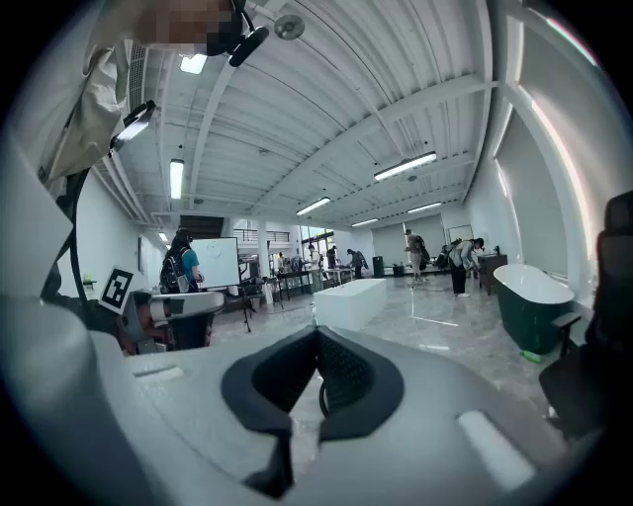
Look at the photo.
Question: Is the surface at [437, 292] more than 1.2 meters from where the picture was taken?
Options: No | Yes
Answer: Yes

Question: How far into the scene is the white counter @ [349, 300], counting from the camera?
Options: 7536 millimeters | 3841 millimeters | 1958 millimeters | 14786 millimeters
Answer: 1958 millimeters

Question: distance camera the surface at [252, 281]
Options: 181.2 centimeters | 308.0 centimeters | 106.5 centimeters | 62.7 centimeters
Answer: 308.0 centimeters

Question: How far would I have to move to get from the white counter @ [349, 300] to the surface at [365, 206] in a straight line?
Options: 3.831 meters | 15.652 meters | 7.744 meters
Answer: 3.831 meters

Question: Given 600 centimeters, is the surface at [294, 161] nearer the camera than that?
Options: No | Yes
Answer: Yes

